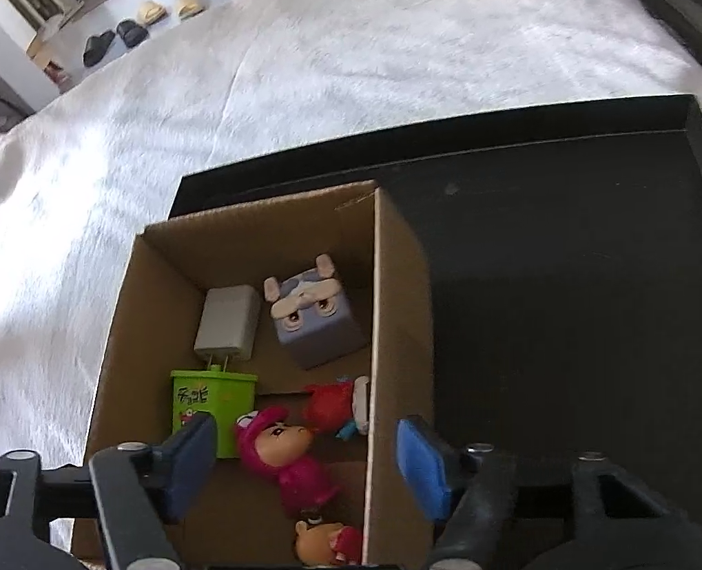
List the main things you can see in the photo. In view are a cardboard box, a white charger plug, a small green bin, a cube-shaped animal toy, several small figurines, a black tray, a white blanket, some footwear and gripper fingers.
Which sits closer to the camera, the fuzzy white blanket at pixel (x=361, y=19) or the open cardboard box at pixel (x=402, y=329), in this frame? The open cardboard box.
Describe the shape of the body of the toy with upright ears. Its body is shaped like a cube.
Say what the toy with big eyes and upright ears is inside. A cardboard box
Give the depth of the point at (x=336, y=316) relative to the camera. 26.6 centimeters.
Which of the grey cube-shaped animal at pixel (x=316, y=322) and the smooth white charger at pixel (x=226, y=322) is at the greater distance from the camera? The smooth white charger.
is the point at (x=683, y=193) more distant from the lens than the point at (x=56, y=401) No.
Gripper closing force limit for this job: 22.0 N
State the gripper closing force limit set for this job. 22.0 N
